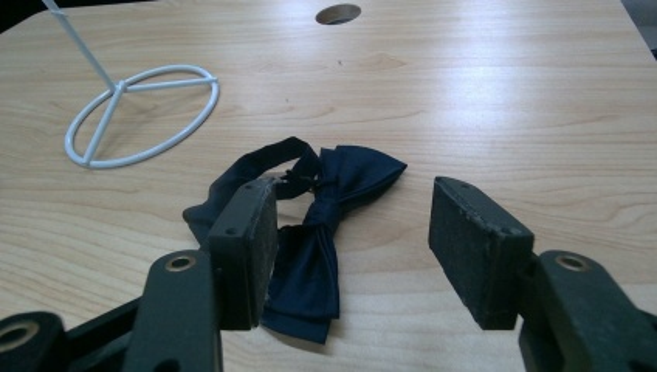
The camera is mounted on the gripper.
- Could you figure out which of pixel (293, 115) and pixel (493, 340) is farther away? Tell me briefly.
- It's pixel (293, 115).
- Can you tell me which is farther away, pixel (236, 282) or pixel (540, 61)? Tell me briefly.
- Pixel (540, 61).
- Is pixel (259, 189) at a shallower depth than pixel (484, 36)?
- yes
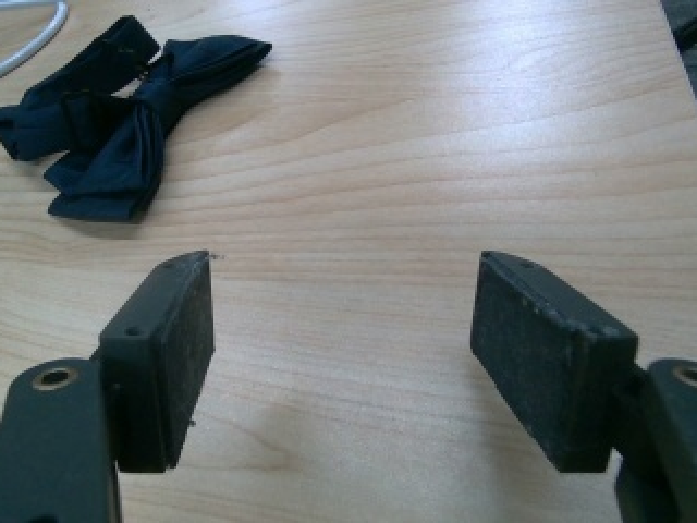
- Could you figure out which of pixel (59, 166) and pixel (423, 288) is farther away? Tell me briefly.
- It's pixel (59, 166).
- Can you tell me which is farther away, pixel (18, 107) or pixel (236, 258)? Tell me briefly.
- Pixel (18, 107).
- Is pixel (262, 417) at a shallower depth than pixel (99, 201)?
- yes
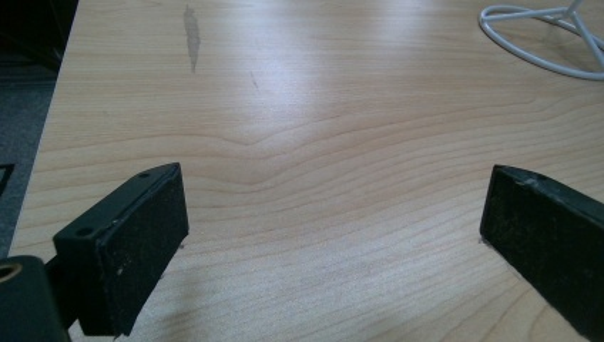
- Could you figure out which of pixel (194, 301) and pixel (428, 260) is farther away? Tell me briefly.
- It's pixel (428, 260).
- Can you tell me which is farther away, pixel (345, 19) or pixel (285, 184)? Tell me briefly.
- Pixel (345, 19).
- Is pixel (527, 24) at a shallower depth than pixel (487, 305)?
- no
